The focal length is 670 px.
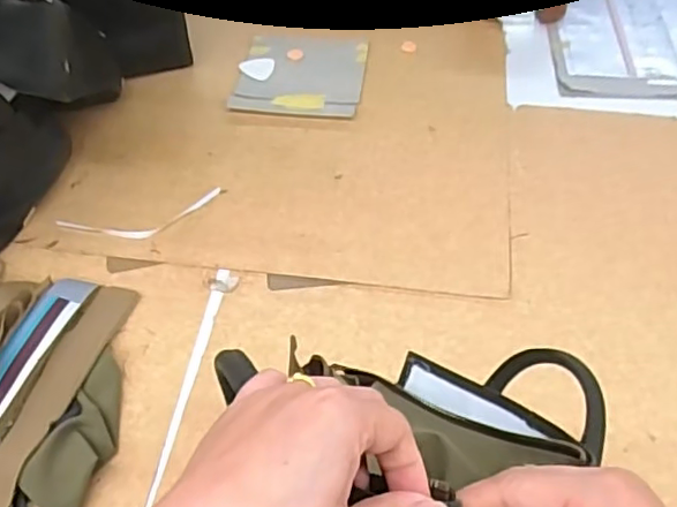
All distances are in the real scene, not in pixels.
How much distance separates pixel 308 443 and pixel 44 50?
612mm

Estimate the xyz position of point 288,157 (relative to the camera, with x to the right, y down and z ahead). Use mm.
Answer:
(-65, -125, 867)

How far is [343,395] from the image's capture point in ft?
0.860

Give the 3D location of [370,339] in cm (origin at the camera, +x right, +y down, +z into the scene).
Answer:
(3.3, 9.0, 70.0)

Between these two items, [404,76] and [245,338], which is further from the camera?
[404,76]

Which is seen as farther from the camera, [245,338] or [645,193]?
[645,193]

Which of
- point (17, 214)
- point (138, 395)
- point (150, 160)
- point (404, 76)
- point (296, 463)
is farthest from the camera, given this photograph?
point (404, 76)

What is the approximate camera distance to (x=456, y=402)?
19.77 inches

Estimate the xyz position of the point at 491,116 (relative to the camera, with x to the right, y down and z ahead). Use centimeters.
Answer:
(20.4, -18.2, 90.4)

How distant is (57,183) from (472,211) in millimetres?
518

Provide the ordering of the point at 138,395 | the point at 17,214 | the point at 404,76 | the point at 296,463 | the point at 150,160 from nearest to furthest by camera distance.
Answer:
the point at 296,463 < the point at 138,395 < the point at 17,214 < the point at 150,160 < the point at 404,76

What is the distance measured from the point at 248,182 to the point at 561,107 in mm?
431

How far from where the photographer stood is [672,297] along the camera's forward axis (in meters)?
0.726

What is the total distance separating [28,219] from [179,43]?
0.337 m

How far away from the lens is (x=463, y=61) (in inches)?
38.40

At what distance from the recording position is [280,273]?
75.2cm

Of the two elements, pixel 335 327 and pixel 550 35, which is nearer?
pixel 335 327

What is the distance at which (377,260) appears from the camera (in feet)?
2.495

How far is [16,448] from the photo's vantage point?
1.987 feet

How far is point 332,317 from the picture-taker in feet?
2.346

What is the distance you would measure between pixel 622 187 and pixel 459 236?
216mm

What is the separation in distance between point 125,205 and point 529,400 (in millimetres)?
519

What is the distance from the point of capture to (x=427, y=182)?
829mm
